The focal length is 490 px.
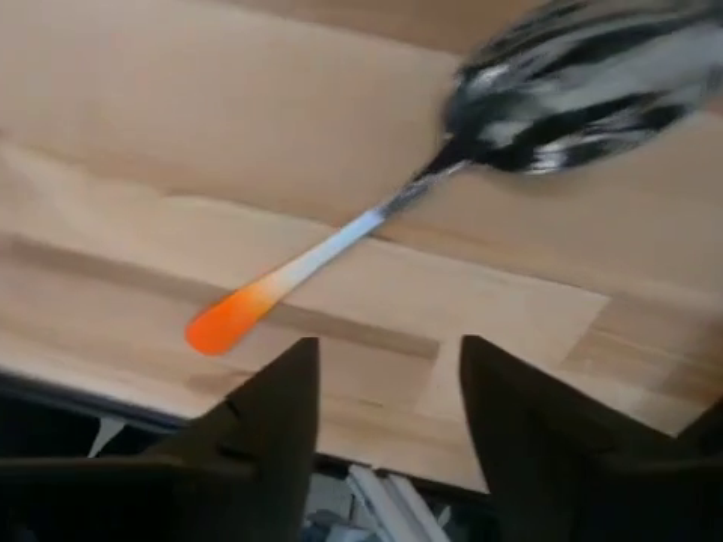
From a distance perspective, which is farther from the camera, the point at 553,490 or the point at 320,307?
the point at 320,307

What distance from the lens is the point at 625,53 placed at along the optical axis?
10.2 centimetres

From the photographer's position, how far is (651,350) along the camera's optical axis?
16.3 centimetres

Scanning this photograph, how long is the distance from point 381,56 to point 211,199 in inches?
2.64

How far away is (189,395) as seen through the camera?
229 millimetres

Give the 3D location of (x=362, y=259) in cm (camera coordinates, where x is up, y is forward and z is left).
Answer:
(0.4, 15.4, 0.0)

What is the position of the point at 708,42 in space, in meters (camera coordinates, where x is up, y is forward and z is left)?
(0.046, 0.099, -0.070)

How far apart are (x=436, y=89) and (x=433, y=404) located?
0.13 meters

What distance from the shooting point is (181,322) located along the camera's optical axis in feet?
0.62

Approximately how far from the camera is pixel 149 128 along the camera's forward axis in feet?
0.43

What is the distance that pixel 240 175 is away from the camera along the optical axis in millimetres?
138

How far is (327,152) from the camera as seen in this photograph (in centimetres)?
12.9

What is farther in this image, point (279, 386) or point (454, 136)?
point (454, 136)

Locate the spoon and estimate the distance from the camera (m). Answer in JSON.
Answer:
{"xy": [493, 127], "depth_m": 0.117}

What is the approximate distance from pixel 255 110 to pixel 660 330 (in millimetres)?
140

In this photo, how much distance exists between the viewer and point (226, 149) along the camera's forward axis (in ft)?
0.44

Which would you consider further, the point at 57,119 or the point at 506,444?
the point at 57,119
